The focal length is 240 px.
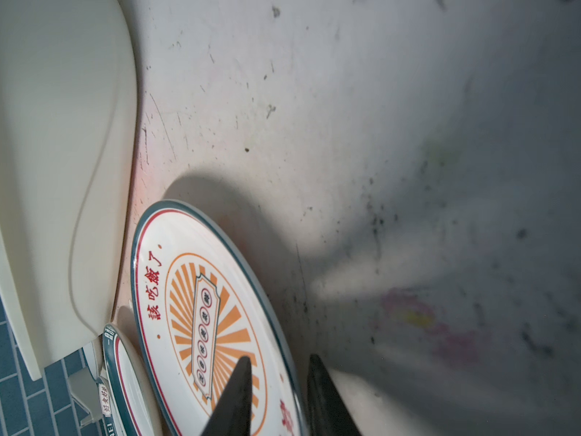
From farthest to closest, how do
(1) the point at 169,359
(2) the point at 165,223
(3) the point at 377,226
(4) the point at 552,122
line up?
(1) the point at 169,359 > (2) the point at 165,223 > (3) the point at 377,226 > (4) the point at 552,122

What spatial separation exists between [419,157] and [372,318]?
51 millimetres

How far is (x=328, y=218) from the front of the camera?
9.1 centimetres

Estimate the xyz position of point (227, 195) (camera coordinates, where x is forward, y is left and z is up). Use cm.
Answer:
(12.7, 3.3, 1.0)

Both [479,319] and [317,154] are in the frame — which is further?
[317,154]

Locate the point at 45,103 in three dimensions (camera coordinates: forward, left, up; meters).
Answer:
(0.126, 0.132, 0.058)

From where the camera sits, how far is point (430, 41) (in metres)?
0.066

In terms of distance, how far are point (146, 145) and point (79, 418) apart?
2.778 ft

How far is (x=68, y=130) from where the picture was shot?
0.141 meters

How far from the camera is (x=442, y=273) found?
7.1 cm

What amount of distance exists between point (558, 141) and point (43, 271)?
0.288m

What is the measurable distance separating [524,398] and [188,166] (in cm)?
16.3

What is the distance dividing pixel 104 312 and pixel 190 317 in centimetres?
22.4

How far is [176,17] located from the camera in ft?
0.442

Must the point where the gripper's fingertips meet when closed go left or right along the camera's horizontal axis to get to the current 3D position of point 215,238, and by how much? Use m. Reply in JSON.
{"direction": "left", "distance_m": 0.027}

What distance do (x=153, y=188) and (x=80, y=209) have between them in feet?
0.182

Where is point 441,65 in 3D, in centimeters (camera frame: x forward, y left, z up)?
(6.5, -3.7, 3.5)

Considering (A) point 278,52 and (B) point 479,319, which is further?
(A) point 278,52

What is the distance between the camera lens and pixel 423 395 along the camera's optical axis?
78 millimetres

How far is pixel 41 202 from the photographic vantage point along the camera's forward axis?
150mm

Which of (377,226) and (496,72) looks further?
(377,226)

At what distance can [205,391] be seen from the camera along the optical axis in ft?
0.524

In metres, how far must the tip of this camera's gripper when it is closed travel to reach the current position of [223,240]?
0.051

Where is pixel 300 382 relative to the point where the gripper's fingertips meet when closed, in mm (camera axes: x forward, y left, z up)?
(18, -12, -16)

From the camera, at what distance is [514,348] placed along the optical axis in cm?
6.3

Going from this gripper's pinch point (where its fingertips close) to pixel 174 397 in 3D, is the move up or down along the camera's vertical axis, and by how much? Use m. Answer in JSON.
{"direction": "down", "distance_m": 0.078}

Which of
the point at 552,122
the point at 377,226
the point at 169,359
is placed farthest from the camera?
the point at 169,359
